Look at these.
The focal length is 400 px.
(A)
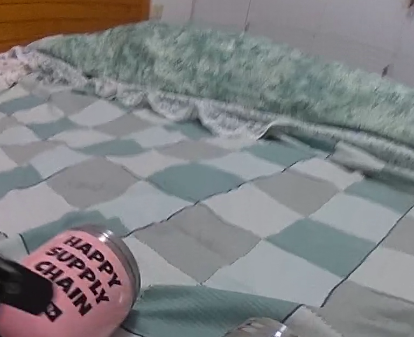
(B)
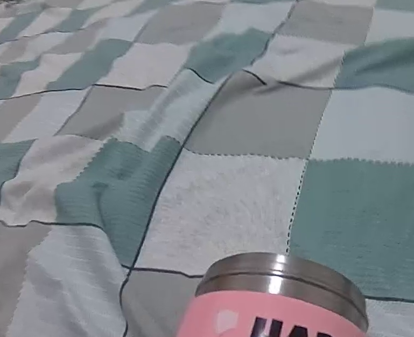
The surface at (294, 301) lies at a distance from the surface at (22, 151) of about 34 cm.
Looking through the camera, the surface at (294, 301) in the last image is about 13 cm away.
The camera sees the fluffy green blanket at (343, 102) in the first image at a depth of 78 cm.
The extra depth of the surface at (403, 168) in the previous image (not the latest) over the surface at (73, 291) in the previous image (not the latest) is 43 cm.
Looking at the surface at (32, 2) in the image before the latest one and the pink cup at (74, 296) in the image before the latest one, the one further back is the surface at (32, 2) in the image before the latest one.
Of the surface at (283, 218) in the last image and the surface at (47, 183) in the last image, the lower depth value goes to the surface at (283, 218) in the last image.
